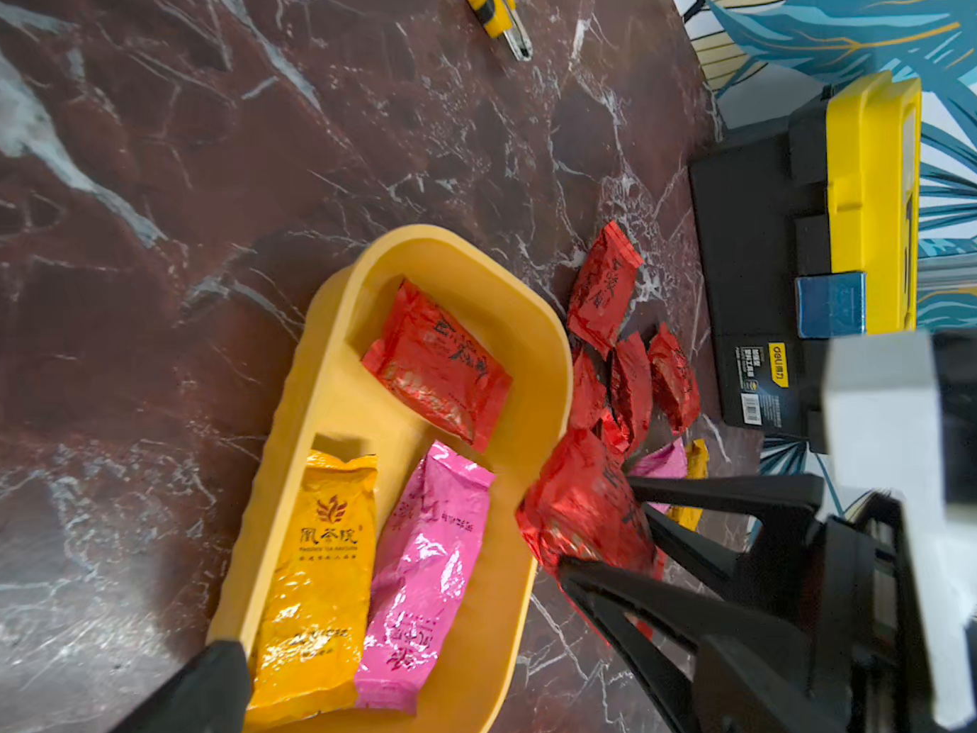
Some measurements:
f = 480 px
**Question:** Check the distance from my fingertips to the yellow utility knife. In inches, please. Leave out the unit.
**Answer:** 14

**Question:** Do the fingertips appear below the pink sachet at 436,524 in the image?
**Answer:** yes

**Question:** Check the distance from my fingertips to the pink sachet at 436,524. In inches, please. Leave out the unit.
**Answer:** 7

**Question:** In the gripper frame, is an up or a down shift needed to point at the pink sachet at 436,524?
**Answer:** down

